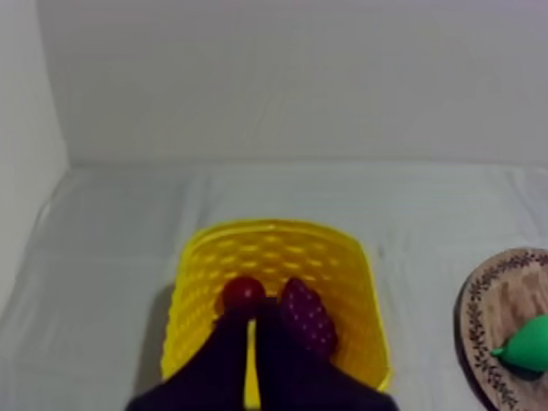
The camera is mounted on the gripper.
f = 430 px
Q1. Less than 30 cm from the camera: is that where point x=502, y=351 is? Return a boolean.
A1. False

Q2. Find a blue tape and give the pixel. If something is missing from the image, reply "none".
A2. none

Q3. Do you have the grapes in sight? Return a boolean.
A3. True

